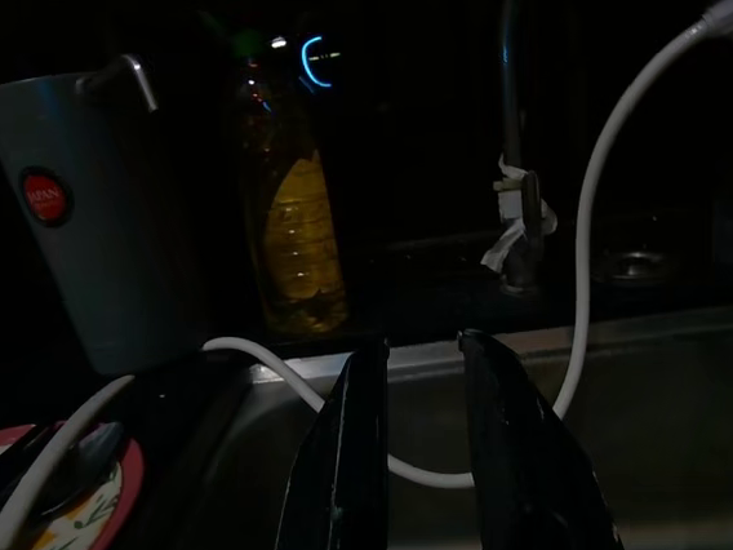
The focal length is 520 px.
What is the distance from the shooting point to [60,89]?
1.250ft

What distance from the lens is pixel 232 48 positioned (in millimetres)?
428

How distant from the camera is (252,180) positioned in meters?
0.461

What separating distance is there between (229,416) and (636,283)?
365 millimetres

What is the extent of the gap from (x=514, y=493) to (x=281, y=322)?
441 mm

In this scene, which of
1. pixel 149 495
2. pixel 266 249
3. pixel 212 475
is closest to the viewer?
pixel 149 495

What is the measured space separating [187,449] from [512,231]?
0.964ft

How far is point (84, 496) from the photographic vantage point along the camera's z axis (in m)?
0.285

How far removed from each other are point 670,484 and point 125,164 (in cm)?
51.4

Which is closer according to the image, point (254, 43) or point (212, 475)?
point (212, 475)

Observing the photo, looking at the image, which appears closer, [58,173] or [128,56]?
[128,56]

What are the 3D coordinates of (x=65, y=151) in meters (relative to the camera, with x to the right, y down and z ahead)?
(-0.222, -0.091, 0.390)

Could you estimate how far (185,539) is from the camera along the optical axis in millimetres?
316

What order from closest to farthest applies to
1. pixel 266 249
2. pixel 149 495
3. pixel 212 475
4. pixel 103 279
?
1. pixel 149 495
2. pixel 212 475
3. pixel 103 279
4. pixel 266 249

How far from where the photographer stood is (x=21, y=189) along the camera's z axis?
40.6 centimetres

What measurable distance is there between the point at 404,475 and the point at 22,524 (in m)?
0.249

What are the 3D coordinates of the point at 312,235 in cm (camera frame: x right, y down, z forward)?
(-4.8, -3.6, 47.0)

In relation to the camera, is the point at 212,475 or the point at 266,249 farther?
the point at 266,249

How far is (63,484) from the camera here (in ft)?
0.947

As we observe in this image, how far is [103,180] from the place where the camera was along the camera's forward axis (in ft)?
1.319

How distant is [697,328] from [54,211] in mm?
512

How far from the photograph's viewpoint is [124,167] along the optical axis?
16.09 inches

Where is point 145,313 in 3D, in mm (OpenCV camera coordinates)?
(-182, 31, 434)
